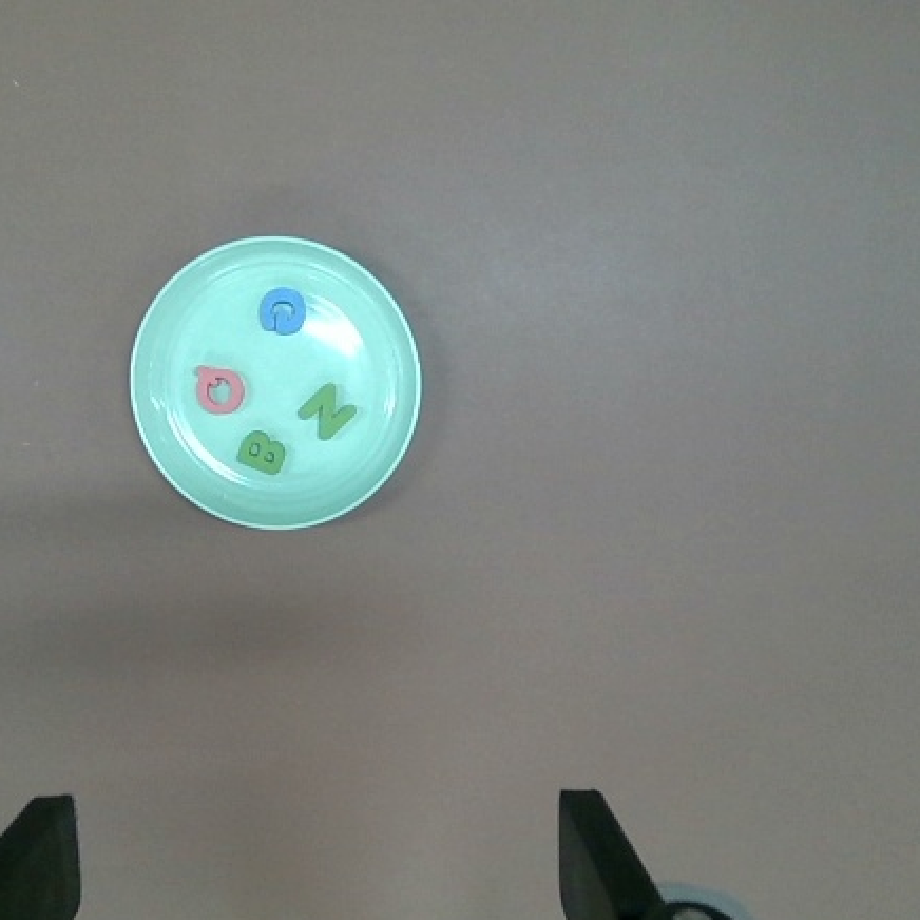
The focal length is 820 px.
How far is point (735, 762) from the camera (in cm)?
62.3
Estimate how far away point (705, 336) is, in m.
0.572
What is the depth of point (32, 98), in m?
0.552
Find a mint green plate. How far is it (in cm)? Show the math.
Location: (275, 357)
Endpoints: (276, 237), (276, 528)
Size in pixels = 528 - 237 = 291 px
Actual size ≈ 19.8 cm
Distance from the camera = focal length × actual size / size in pixels = 820 × 19.8 / 291 = 55.8 cm
